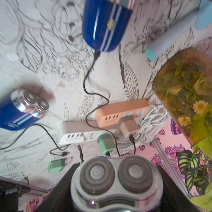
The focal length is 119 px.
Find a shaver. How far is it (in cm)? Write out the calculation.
Pixel: (117, 183)
Opposite edges: (71, 183), (163, 183)
Span in the image = 163 − 71 = 92 px
Real span ≈ 5.1 cm
Distance = focal length × real span ÷ span in the image = 119 × 5.1 ÷ 92 = 6.6 cm
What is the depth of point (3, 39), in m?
0.133
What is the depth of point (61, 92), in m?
0.220
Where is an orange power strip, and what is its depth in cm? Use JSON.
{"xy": [122, 111], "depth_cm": 30.7}
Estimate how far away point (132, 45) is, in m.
0.211
